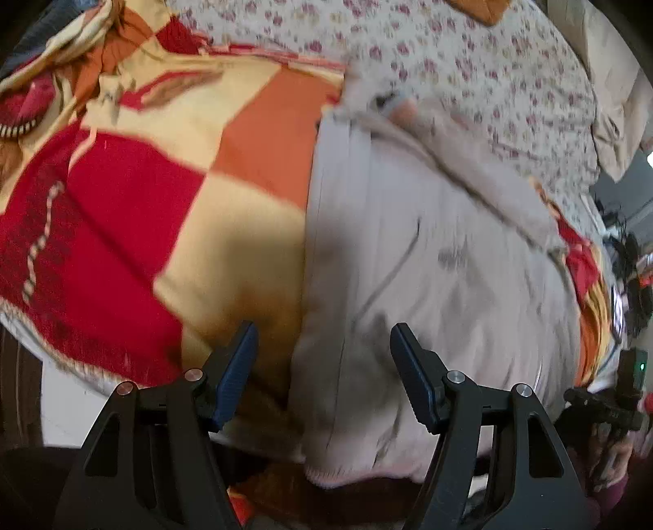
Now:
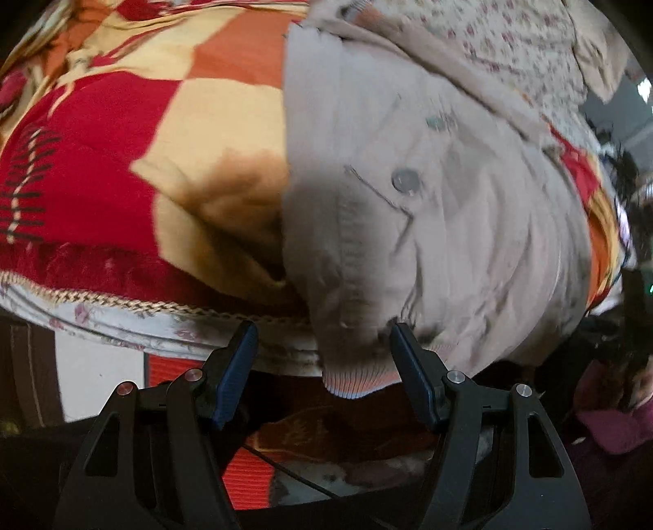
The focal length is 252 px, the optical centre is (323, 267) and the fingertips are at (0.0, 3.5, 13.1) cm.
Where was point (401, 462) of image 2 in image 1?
[381, 524]
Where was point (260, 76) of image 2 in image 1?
[285, 186]
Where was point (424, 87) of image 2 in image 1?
[443, 210]
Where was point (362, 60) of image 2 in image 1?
[389, 174]
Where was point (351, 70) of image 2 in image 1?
[377, 187]
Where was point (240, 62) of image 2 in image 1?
[266, 159]
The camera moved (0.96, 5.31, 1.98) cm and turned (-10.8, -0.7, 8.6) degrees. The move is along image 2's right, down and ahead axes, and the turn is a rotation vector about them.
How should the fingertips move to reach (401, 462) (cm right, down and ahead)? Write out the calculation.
Match in image 1: (381, 524)
Lens distortion: too large to triangulate
Depth by eye ≈ 22.4 cm
Right of the camera ≈ 9.4 cm
Down from the camera ≈ 23.4 cm
Offset = (right, down, depth) - fingertips = (9.4, 23.4, 22.4) - (0.0, 3.5, 13.1) = (9.4, 19.9, 9.3) cm
Is that point where the fingertips would close? no
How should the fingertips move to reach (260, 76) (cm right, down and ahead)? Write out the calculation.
Match in image 1: (285, 186)
Lens distortion: too large to triangulate
Depth by eye ≈ 13.6 cm
Right of the camera ≈ -4.4 cm
Down from the camera ≈ -13.5 cm
Offset = (right, down, depth) - fingertips = (-4.4, -13.5, 13.6) - (0.0, 3.5, 13.1) = (-4.4, -17.0, 0.5) cm
Is that point where the fingertips would close? no
